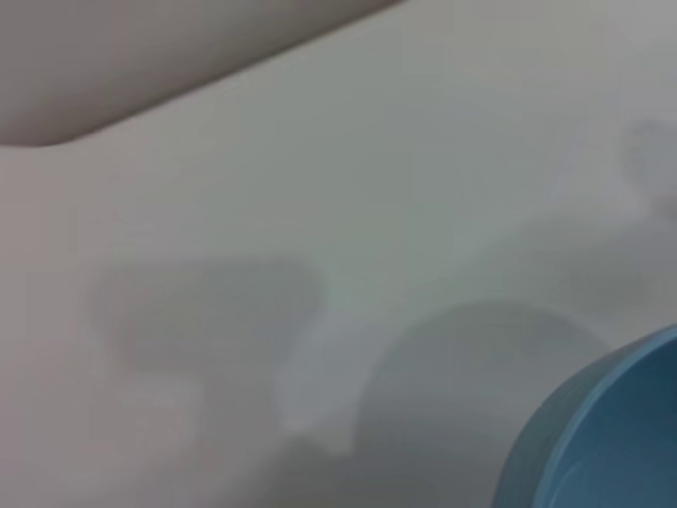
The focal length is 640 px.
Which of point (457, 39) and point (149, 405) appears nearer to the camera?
point (149, 405)

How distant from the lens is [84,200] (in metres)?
0.31

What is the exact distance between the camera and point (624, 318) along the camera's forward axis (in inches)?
12.42

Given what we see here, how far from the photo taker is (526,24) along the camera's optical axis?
0.39m

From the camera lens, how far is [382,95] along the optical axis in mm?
357

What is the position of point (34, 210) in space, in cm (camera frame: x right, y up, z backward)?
(-14.0, 2.2, -30.6)

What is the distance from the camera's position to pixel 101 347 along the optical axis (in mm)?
281

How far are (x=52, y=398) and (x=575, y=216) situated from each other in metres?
0.26

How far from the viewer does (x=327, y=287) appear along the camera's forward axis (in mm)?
305

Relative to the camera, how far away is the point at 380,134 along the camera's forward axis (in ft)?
1.13

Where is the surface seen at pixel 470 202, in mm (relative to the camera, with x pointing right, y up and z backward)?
(72, 28, -334)

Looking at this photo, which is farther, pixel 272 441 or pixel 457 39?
pixel 457 39

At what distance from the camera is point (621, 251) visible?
33.1 centimetres

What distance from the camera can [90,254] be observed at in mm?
299

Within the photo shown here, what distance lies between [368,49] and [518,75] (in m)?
0.09

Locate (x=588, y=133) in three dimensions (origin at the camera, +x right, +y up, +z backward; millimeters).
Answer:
(143, 68, -361)

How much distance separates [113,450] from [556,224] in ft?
0.77

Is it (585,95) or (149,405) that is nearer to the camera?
(149,405)

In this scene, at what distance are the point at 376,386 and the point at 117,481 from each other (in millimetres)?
113

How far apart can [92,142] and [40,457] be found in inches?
6.03

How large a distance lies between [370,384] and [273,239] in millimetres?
84
